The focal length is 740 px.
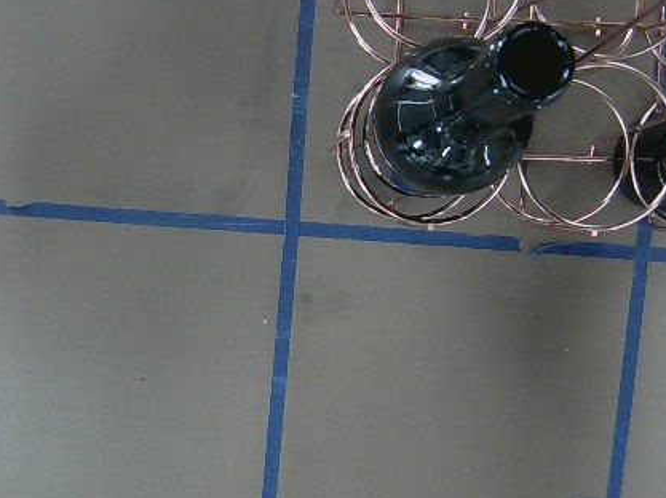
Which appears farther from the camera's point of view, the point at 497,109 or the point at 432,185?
the point at 432,185

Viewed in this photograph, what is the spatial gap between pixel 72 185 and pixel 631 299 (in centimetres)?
38.4

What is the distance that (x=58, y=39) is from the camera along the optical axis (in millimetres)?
469

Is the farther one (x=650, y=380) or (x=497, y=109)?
(x=650, y=380)

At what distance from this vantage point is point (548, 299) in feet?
1.677

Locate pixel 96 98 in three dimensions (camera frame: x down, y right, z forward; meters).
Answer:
(-0.099, -0.155, 0.474)

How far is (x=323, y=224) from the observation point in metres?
0.494

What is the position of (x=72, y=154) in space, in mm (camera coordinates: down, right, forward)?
(-63, -171, 476)

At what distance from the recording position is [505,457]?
1.699ft

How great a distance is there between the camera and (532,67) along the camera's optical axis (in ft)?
0.790

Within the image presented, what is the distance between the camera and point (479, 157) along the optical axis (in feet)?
1.064

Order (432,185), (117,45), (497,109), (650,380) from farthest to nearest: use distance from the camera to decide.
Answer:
(650,380) → (117,45) → (432,185) → (497,109)

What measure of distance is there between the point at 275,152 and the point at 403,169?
0.165 m

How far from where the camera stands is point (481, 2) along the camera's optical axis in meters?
0.492

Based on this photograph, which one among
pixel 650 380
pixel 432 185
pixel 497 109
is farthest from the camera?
pixel 650 380

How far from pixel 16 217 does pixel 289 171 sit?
0.603 feet

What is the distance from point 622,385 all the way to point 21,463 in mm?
414

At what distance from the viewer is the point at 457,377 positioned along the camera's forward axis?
0.511 m

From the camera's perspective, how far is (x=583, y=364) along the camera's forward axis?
0.517 metres

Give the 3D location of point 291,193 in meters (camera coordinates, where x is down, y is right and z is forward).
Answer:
(-0.037, -0.028, 0.491)

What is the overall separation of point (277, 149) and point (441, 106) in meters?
0.195

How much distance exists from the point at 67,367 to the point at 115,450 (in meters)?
0.066

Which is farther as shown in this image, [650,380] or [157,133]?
[650,380]
